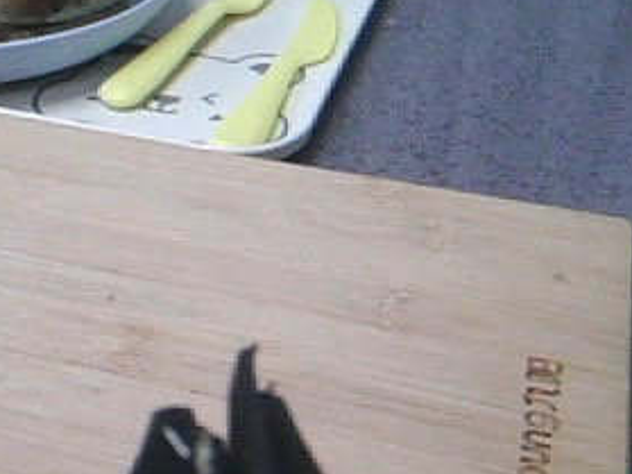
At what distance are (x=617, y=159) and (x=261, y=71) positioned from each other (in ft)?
0.52

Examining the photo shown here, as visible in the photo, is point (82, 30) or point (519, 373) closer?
point (519, 373)

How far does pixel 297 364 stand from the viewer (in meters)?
0.33

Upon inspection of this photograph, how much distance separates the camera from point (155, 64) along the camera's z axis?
493 mm

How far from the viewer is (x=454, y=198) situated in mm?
403

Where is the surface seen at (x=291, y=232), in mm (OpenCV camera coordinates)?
(-9, -2, 382)

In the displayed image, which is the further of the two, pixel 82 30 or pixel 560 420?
pixel 82 30

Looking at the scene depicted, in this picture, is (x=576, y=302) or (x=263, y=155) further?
(x=263, y=155)

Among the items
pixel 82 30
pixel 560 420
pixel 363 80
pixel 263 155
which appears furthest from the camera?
pixel 363 80

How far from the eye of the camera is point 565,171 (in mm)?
454

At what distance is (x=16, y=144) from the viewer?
422 mm

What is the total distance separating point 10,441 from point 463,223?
0.569 ft

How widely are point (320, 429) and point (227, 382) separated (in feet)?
0.10

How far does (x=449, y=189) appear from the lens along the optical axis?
0.44 metres

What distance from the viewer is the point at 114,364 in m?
0.33

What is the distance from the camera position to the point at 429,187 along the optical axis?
44.0 centimetres

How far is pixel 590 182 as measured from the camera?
448 mm

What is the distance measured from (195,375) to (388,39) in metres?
0.27

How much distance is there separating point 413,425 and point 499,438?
2.3 cm

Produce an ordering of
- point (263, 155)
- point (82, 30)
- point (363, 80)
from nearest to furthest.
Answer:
point (263, 155) < point (82, 30) < point (363, 80)

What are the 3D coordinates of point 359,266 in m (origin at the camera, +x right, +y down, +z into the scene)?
(0.014, 0.010, 0.369)

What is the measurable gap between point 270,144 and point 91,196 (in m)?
0.08

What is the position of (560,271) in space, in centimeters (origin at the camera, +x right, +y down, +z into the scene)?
(7.9, 1.1, 37.2)
